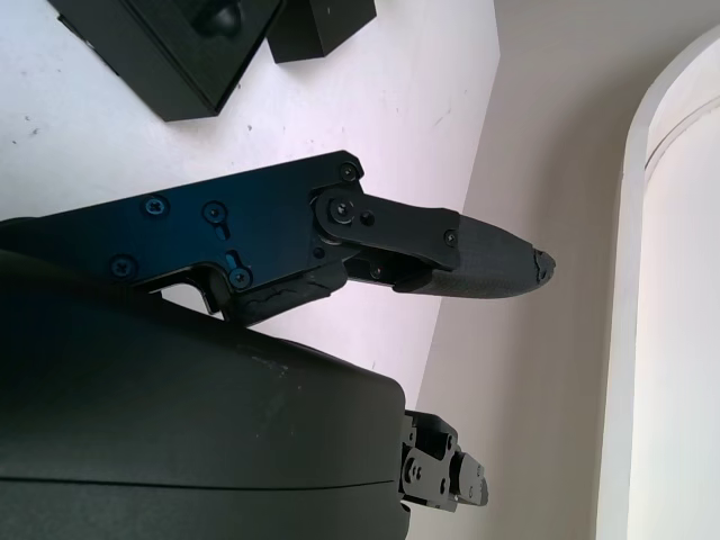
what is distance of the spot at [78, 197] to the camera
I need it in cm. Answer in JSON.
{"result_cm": 17.8}
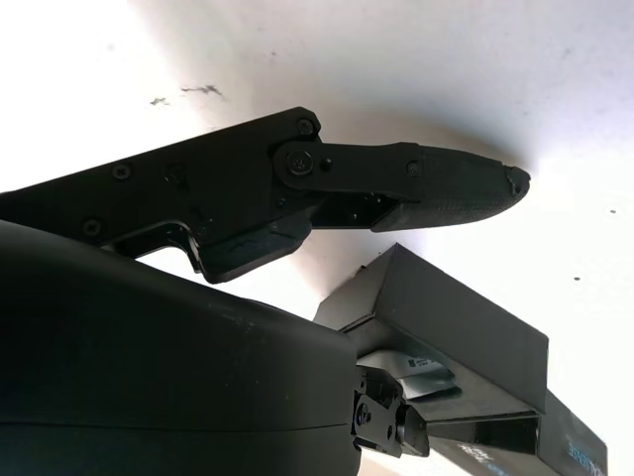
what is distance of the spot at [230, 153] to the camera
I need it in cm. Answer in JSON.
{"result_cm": 8.2}
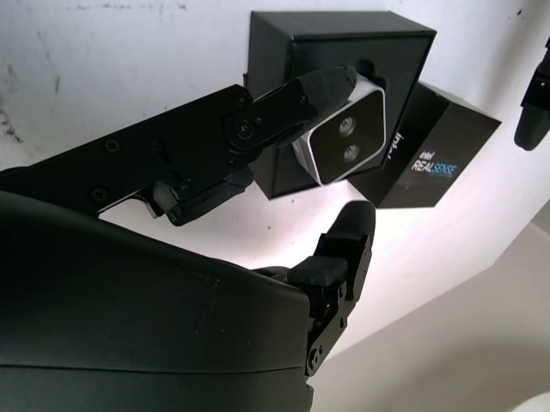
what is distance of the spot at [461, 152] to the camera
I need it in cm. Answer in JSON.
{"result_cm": 27.8}
